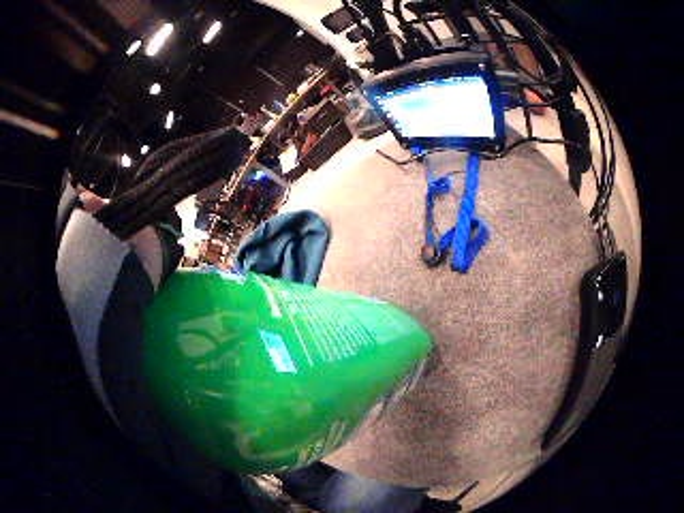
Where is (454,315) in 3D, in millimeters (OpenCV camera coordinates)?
(81, 52, 102)

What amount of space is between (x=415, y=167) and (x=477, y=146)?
2.99 inches

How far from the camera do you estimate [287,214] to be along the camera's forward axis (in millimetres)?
227

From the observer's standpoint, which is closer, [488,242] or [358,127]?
[488,242]

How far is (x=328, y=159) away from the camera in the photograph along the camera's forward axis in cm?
151.6

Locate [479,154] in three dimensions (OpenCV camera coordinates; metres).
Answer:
(0.134, -0.093, 0.117)

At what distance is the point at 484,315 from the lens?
0.285ft

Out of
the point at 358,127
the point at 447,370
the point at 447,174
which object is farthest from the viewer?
the point at 358,127

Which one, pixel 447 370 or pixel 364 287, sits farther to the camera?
pixel 364 287

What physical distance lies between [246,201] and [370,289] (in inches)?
88.65

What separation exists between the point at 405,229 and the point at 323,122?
1.645 m

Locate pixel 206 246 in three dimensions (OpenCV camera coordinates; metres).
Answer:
(-2.990, -0.003, 2.718)

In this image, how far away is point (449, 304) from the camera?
0.353ft

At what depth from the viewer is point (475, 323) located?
0.292ft

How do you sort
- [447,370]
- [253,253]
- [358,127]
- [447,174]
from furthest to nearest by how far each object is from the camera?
[358,127] > [253,253] > [447,174] > [447,370]

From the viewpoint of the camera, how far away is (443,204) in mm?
137

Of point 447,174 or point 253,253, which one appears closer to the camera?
point 447,174

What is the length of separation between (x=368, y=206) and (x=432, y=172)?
88mm

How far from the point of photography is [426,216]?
0.455ft

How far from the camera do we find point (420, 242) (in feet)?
0.469

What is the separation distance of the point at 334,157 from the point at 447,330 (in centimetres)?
166.8

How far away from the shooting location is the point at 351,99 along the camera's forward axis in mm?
1459
